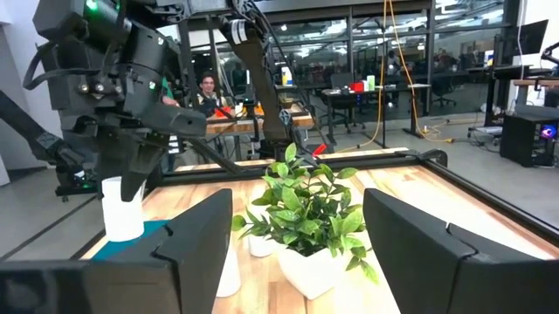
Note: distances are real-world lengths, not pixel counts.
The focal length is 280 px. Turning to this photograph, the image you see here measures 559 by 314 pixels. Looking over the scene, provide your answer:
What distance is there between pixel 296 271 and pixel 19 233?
9.829ft

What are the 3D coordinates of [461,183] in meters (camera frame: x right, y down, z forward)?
(0.394, 0.057, 0.606)

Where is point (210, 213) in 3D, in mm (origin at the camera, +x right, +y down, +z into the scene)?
(-19, 16, 81)

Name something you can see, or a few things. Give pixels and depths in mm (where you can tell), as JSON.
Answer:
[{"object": "plant", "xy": [305, 214], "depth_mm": 305}, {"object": "person", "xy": [208, 87]}]

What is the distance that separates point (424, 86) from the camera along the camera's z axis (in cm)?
401.6

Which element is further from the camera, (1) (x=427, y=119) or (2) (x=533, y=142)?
(1) (x=427, y=119)

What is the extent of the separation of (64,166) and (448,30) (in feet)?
15.480

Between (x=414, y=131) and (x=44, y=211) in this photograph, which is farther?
(x=414, y=131)

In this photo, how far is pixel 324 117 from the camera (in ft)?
14.183

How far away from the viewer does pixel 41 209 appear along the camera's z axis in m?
2.801

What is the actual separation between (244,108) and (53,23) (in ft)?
5.204

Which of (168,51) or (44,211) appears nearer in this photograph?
(168,51)

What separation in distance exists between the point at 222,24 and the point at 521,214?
62.6 cm

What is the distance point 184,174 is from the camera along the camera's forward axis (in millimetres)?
824

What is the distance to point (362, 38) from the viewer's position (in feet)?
13.187

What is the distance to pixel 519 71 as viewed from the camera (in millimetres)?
3387

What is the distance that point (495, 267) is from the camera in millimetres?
55

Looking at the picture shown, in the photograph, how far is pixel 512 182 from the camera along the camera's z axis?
8.493ft
